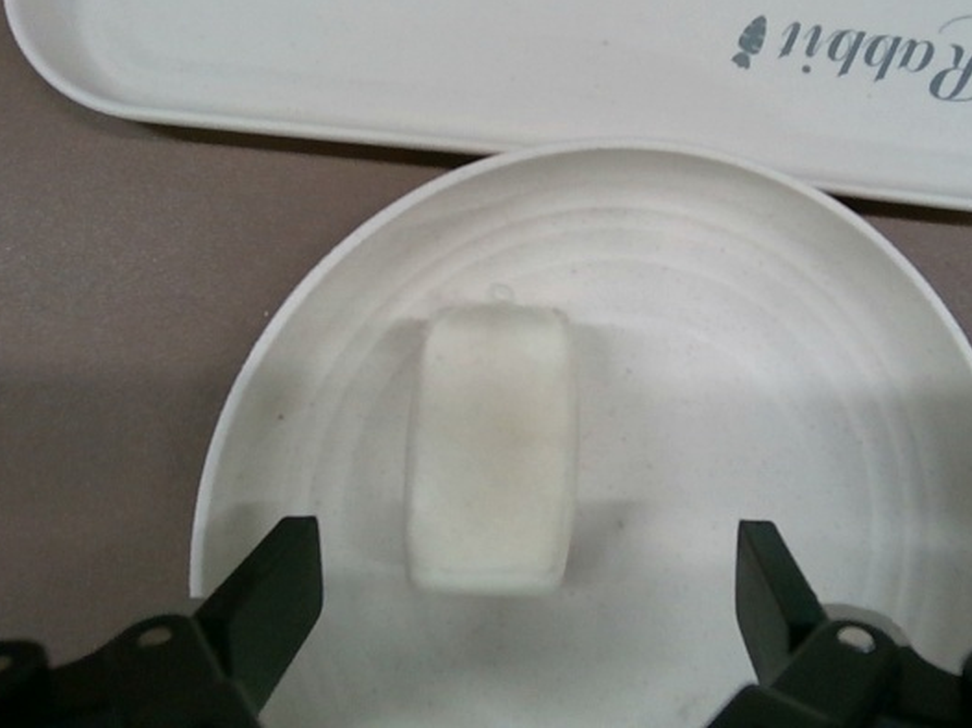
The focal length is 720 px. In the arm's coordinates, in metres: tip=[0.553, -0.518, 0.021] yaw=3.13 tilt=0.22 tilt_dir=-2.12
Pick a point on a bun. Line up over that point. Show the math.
Bun: at (496, 446)
Where the gripper would land: (528, 563)
Error right in the picture ≈ -0.007 m
Error up in the picture ≈ 0.028 m
Picture right, in the arm's axes = (cos(yaw), sin(yaw)) = (cos(3.13), sin(3.13)) = (-1.000, 0.012)
Picture up, in the arm's axes = (-sin(yaw), cos(yaw)) = (-0.012, -1.000)
Move = error right × picture right + error up × picture up = -0.007 × (-1.000, 0.012) + 0.028 × (-0.012, -1.000) = (0.007, -0.028) m
Goal = tip + move = (0.553, -0.518) + (0.007, -0.028) = (0.560, -0.546) m
Length of the move = √(0.007² + (-0.028)²) = 0.029 m
Lined up to begin with (within 0.02 m)? 0.029 ≥ 0.02, so no
